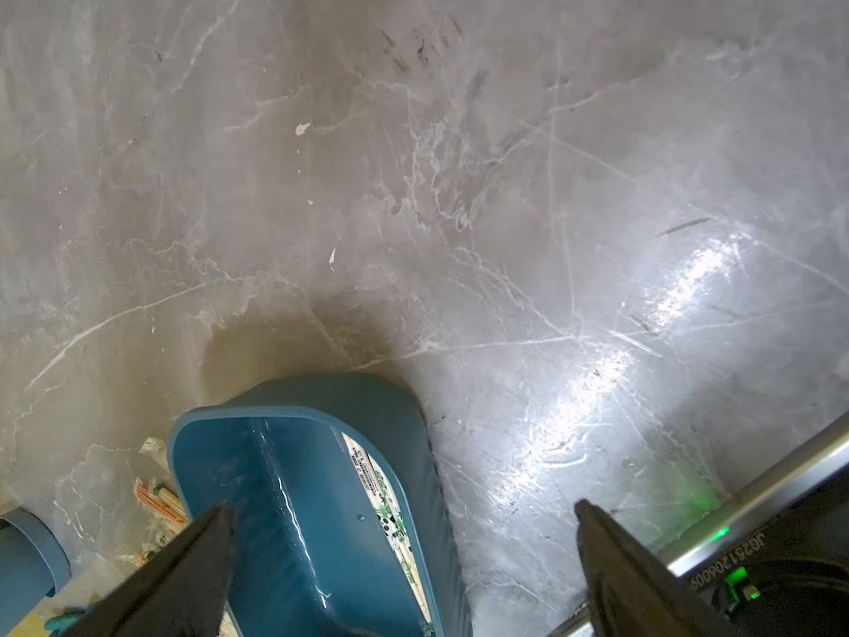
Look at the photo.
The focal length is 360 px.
How far must the end effector move forward until its tips are level with the dark teal plastic tray at pixel (259, 458)?

About 13.7 cm.

State whether the dark teal plastic tray at pixel (259, 458) appears left or right of the gripper.

Left.

